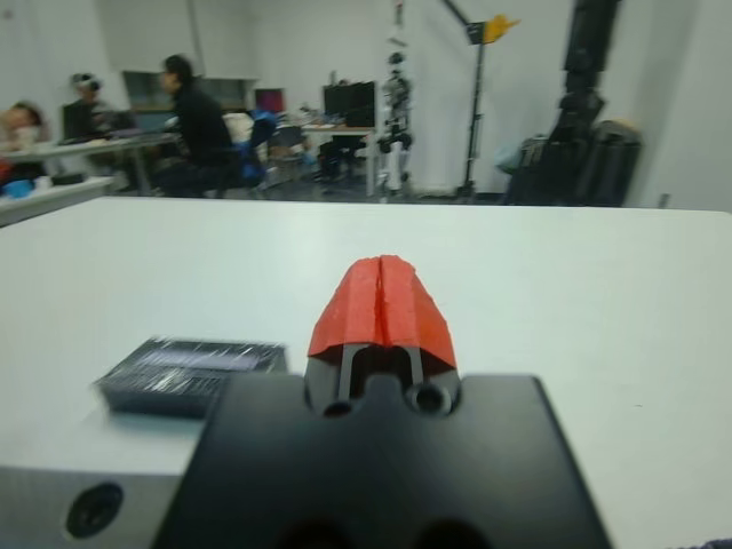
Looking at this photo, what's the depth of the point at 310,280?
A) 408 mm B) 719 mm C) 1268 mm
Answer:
A
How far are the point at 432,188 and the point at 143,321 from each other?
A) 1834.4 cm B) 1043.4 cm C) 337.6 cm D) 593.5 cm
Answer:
C
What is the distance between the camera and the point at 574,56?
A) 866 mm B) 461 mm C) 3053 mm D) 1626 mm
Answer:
D
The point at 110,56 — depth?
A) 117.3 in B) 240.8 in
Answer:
A
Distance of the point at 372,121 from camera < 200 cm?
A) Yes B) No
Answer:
B
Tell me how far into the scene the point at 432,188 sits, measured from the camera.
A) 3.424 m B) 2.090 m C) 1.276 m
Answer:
A
